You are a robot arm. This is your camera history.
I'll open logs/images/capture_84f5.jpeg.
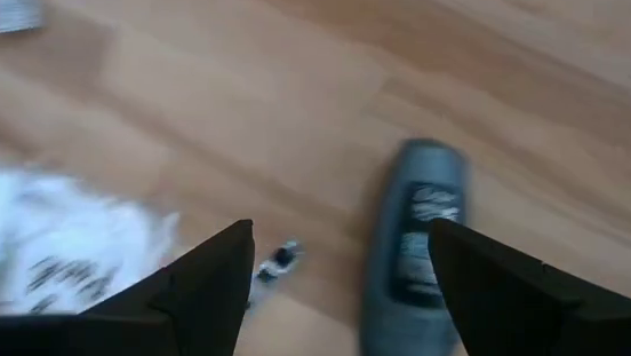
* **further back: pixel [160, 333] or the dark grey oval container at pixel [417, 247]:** The dark grey oval container at pixel [417, 247].
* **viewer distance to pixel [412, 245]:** 17.4 centimeters.
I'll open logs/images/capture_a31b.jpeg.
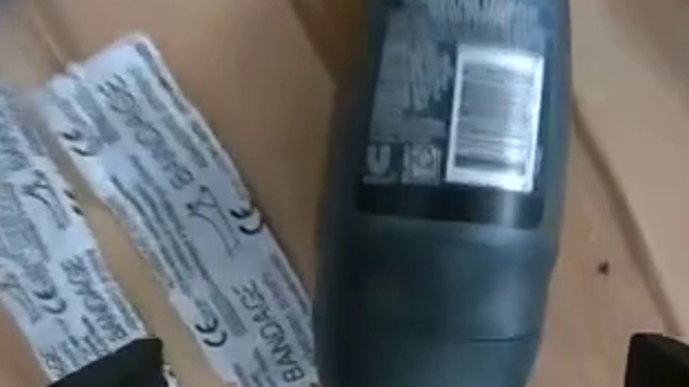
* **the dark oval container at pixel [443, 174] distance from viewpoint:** 12.5 centimeters.
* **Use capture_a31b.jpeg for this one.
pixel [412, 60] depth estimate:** 12.6 centimeters.
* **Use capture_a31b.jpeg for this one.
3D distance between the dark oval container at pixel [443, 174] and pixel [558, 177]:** 2.4 centimeters.
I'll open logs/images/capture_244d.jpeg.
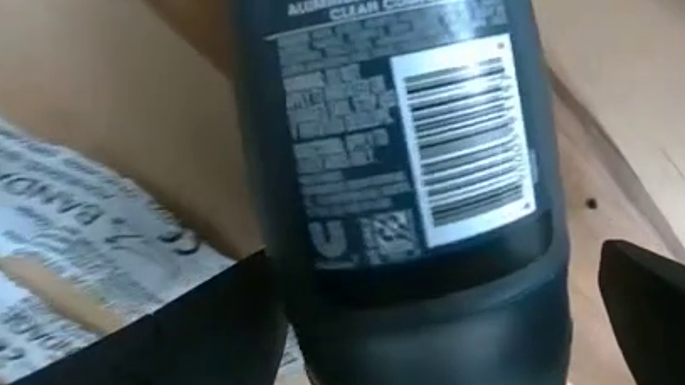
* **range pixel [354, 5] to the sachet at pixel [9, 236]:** 8.1 centimeters.
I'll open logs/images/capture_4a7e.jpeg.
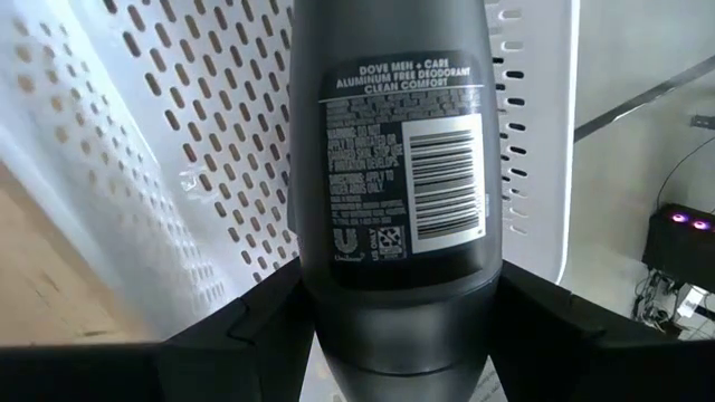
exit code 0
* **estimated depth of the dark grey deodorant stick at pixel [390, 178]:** 7.1 centimeters.
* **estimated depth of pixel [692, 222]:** 209.1 centimeters.
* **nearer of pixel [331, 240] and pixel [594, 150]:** Pixel [331, 240].
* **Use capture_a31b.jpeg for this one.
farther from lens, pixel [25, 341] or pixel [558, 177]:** Pixel [25, 341].
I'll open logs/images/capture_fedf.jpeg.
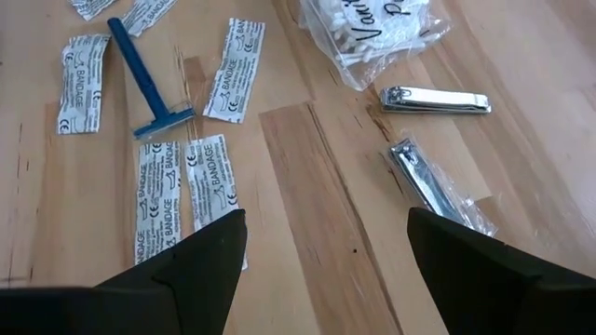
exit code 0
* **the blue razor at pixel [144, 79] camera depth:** 20.5 centimeters.
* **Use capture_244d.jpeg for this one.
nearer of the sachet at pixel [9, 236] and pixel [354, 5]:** Pixel [354, 5].
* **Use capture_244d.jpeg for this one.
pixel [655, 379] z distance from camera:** 8.4 centimeters.
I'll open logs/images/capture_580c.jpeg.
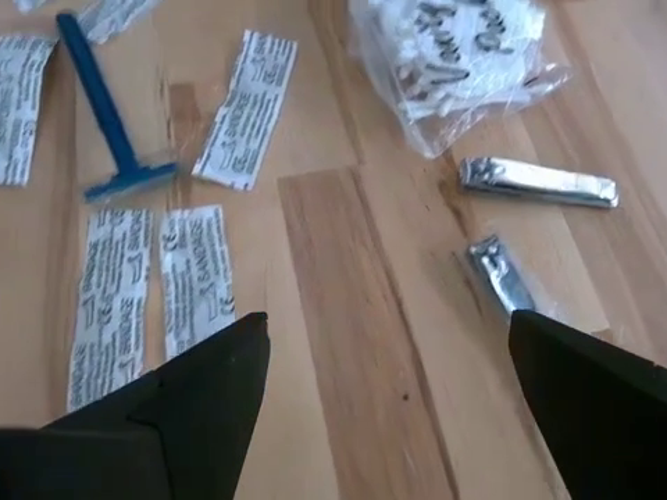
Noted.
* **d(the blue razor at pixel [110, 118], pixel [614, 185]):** 24.0 centimeters.
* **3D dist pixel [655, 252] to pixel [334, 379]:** 16.4 centimeters.
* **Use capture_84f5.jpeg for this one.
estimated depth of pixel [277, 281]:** 19.7 centimeters.
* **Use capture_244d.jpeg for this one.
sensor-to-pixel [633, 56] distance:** 9.0 centimeters.
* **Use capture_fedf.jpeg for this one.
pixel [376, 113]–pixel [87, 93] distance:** 20.7 centimeters.
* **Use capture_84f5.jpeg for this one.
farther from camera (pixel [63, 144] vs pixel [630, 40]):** Pixel [63, 144].
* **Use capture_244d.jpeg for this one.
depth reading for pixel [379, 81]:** 6.9 centimeters.
